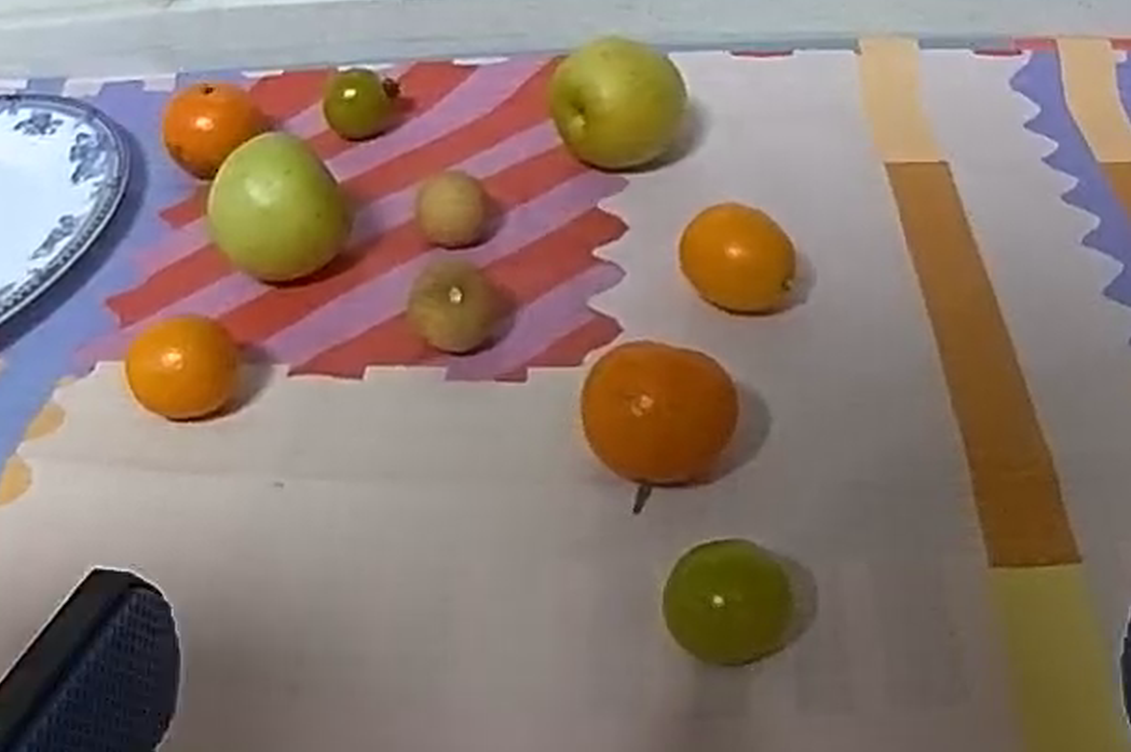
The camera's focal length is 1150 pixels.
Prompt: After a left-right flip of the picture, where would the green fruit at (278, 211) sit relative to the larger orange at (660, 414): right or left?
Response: right

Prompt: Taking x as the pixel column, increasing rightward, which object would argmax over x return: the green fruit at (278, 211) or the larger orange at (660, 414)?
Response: the larger orange

